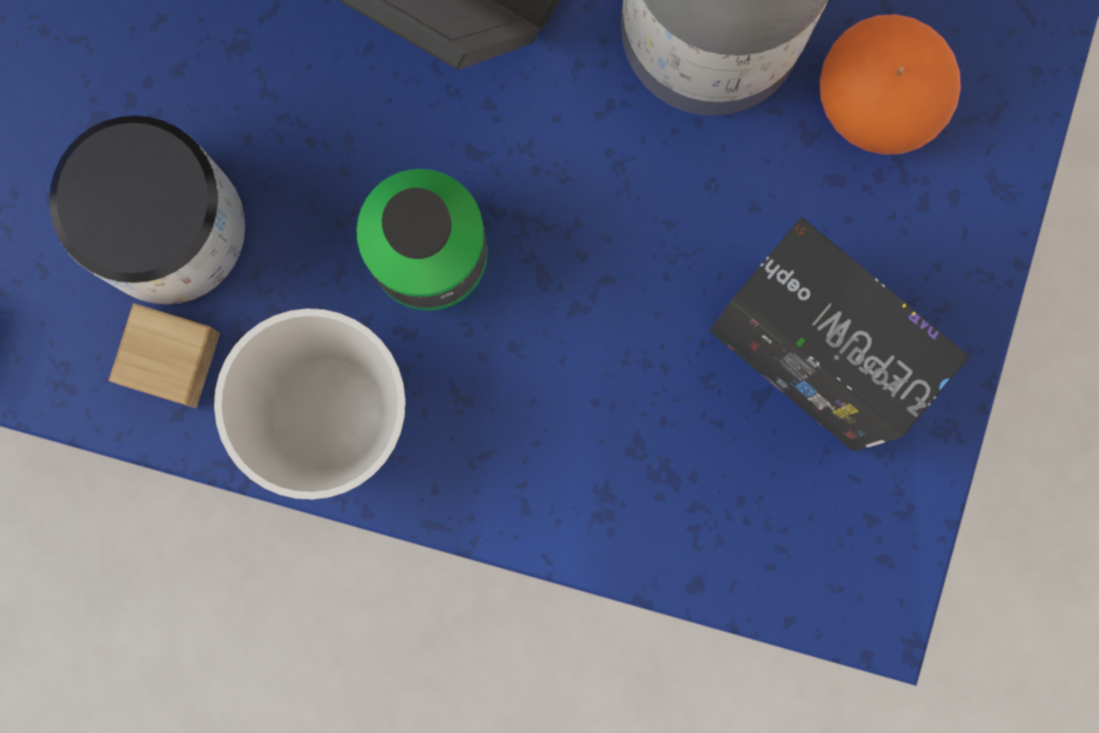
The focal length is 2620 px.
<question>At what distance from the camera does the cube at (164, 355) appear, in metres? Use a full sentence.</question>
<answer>Along the camera's viewing axis, the cube at (164, 355) is 1.21 m out.</answer>
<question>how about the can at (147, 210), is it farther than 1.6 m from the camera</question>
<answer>No</answer>
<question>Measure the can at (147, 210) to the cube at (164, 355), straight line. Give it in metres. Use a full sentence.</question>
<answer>The direct distance between the can at (147, 210) and the cube at (164, 355) works out to 0.09 m.</answer>
